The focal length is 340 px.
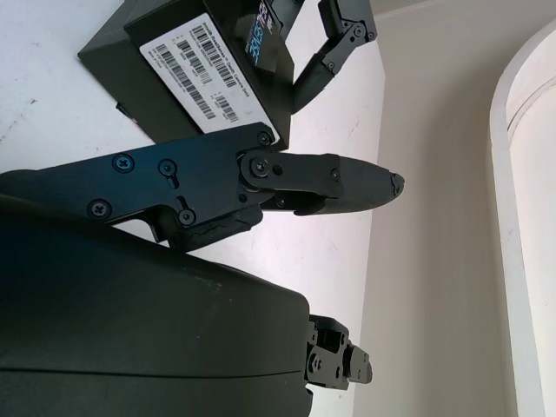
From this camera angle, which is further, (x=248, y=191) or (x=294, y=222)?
(x=294, y=222)

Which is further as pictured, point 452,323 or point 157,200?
point 452,323

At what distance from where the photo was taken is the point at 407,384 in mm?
650

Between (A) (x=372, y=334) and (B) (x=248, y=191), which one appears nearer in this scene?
(B) (x=248, y=191)

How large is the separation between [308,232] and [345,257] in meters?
0.141

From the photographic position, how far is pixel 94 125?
176 millimetres

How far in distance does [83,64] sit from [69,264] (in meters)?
0.159

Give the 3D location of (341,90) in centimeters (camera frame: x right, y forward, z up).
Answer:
(9.7, 58.2, 20.2)

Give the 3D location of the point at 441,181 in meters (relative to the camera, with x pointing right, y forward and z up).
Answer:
(0.347, 0.756, 0.063)

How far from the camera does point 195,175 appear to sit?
7.7 cm

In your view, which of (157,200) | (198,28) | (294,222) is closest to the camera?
(157,200)

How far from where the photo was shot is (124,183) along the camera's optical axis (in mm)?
69

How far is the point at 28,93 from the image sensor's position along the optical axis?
150 mm

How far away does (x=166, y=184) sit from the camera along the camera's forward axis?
73mm

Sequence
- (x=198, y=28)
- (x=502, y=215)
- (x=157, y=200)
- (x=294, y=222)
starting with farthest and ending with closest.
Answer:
(x=502, y=215) → (x=294, y=222) → (x=198, y=28) → (x=157, y=200)

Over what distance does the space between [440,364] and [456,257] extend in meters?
0.207

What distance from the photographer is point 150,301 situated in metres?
0.063

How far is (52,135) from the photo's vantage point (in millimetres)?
158

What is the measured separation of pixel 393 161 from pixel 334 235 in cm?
42.6

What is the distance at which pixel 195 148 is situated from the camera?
78 millimetres

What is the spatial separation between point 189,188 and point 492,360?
0.715 meters

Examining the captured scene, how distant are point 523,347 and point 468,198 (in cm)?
31.4

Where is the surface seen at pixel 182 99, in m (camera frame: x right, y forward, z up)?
(-0.054, 0.179, 0.058)
